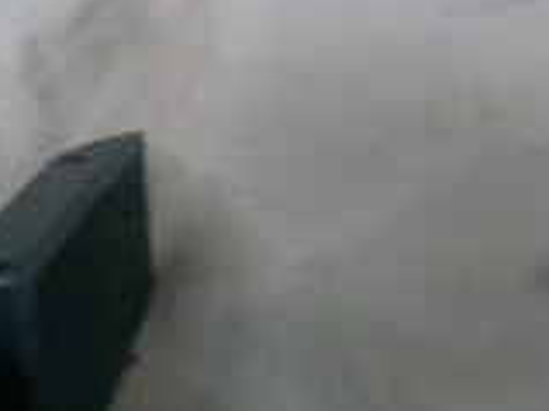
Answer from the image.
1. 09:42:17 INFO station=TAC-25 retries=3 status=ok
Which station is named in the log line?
TAC-25
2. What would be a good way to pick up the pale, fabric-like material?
Pinch a fold gently and lift slowly.
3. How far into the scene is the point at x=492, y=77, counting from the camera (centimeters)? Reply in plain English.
I'd estimate 8.7cm.
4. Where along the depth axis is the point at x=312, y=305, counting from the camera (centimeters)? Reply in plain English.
It's 8.2cm away.
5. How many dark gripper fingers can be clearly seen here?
Just one can be clearly seen, on the left.
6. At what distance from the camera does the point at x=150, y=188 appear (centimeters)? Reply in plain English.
Somewhere near 9.3cm.
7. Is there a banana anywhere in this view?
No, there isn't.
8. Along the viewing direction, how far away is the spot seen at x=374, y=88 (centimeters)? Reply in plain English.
Around 9.1cm.
